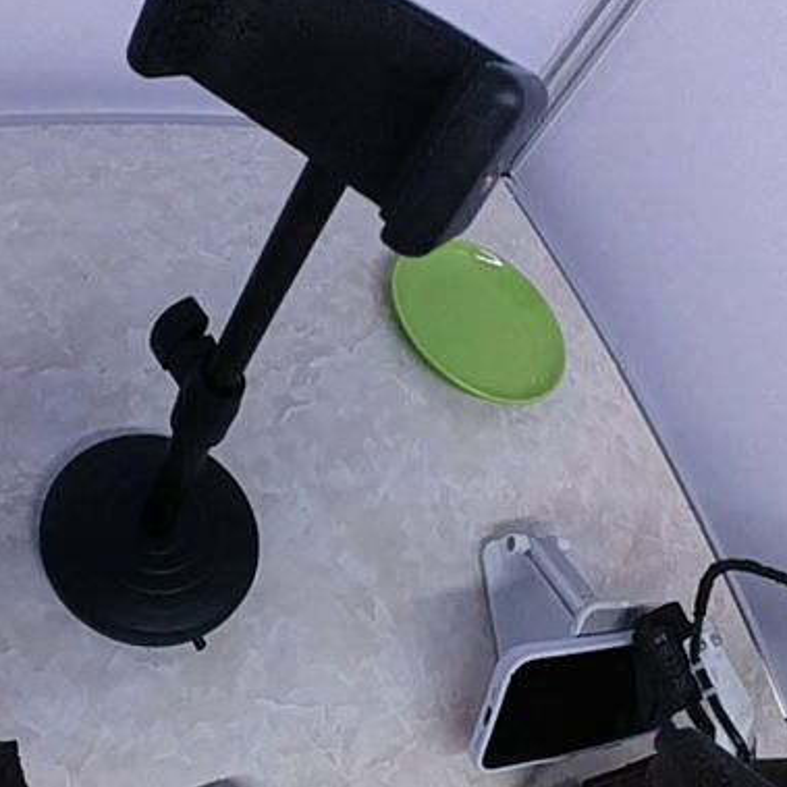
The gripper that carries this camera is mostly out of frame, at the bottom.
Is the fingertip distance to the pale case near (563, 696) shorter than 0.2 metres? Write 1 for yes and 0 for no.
0
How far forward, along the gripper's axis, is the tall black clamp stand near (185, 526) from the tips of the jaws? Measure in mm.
236 millimetres
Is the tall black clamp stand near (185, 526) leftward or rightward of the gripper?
Left
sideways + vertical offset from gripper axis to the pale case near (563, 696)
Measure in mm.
Right by 119 millimetres, down by 192 millimetres
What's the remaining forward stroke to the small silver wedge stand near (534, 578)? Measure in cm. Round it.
27 centimetres
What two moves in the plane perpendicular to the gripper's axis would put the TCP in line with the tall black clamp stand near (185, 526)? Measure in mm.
Left by 73 millimetres, down by 116 millimetres
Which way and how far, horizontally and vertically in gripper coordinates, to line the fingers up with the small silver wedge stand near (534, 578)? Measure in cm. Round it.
Right by 12 centimetres, down by 18 centimetres
